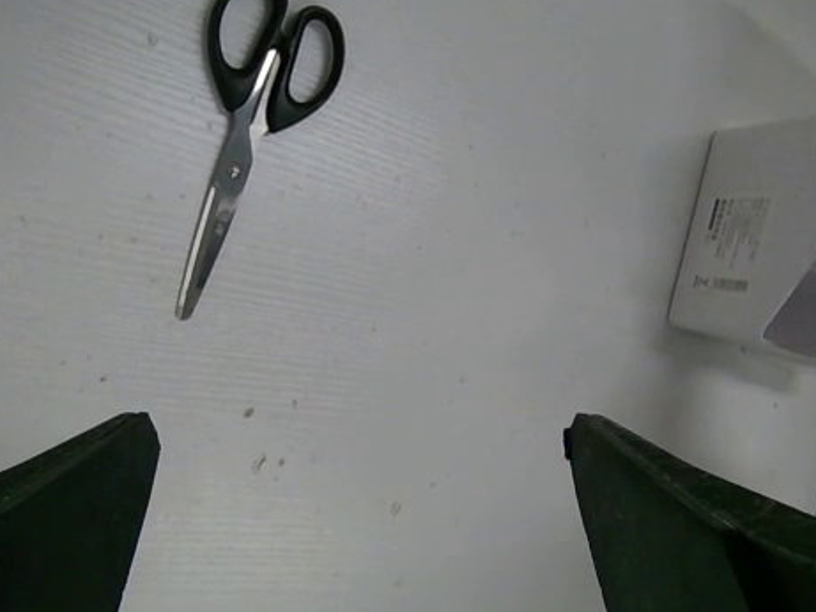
Distance between end-effector fingertips and the scissors at (264, 76)? Answer in millimeters. Return JSON.
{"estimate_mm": 224}

teleop check: sideways distance from claw to the white divided container at (792, 188)? Answer in millimeters. Return JSON. Positive means right.
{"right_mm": 256}

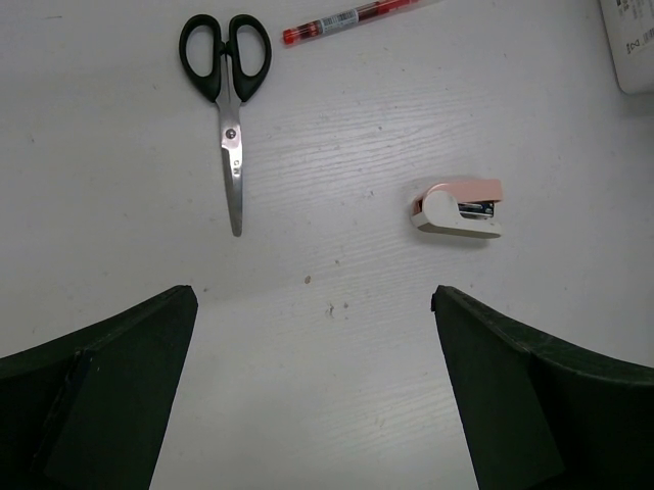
Distance between end-effector fingertips and the pen at (345, 19)? Answer in millimeters. Return JSON.
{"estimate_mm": 240}

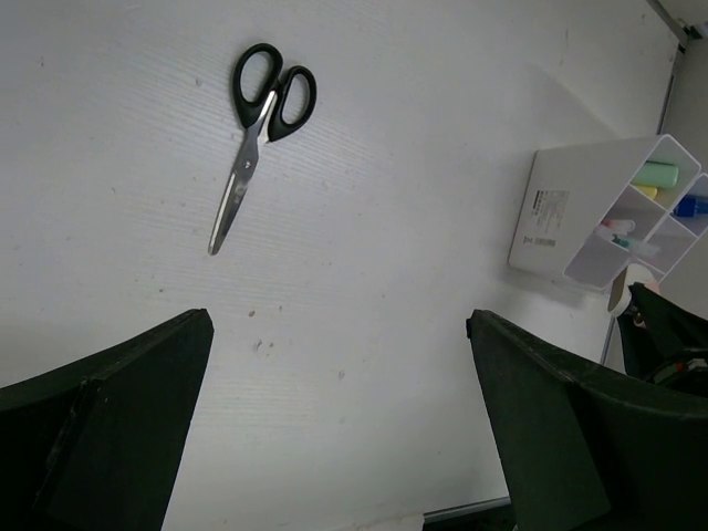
Distance between end-effector fingertips and the scissors at (259, 111)? Answer in millimeters. Return JSON.
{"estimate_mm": 224}

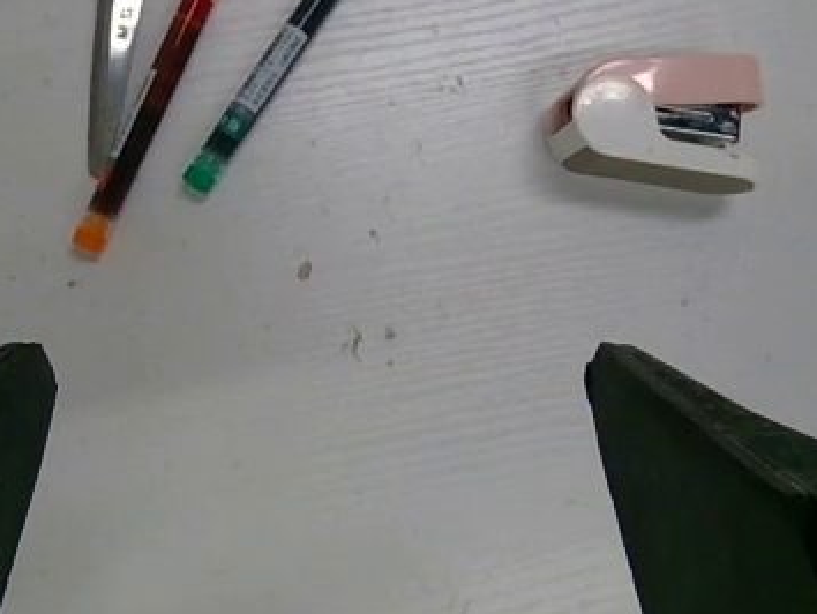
Distance between end-effector fingertips and the pink-and-white mini stapler at (654, 118)? Answer in millimeters. Return JSON.
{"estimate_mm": 164}

